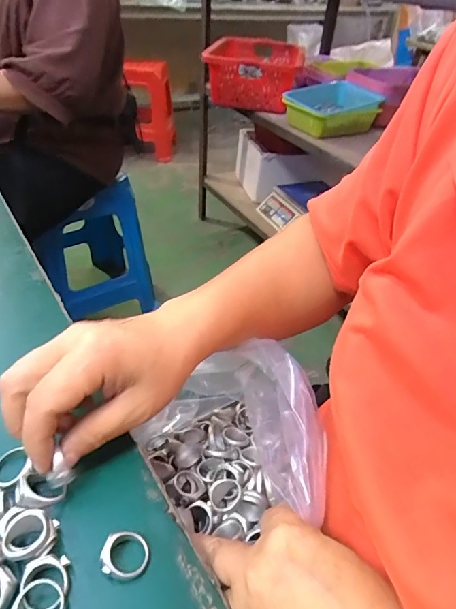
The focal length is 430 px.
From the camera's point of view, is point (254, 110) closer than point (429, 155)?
No

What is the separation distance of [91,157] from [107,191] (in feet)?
0.332

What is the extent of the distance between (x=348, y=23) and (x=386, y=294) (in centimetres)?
270.5

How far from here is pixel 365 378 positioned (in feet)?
0.755

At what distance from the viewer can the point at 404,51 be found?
1.911 meters

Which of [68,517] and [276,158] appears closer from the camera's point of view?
[68,517]

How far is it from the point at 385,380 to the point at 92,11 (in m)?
0.826

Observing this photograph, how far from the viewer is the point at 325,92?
1.197m

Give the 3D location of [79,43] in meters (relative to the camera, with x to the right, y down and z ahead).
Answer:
(-0.263, -0.462, 0.760)

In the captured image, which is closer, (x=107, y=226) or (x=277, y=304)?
(x=277, y=304)

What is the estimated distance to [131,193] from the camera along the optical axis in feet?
3.884

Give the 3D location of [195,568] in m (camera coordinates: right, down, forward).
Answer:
(-0.017, 0.138, 0.224)

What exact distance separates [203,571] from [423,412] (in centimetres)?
13.9

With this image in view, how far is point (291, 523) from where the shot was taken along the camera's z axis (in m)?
0.213

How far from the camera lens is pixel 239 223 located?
6.567 feet

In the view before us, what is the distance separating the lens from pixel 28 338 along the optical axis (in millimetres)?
354

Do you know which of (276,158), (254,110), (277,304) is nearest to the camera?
(277,304)

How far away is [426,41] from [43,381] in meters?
2.035

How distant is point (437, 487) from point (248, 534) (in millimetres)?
140

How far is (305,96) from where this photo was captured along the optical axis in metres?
1.193

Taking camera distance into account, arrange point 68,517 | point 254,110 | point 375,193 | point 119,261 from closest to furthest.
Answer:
1. point 68,517
2. point 375,193
3. point 254,110
4. point 119,261

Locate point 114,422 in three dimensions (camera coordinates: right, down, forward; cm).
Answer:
(-6.6, 6.8, 24.8)

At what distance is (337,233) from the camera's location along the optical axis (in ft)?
1.032
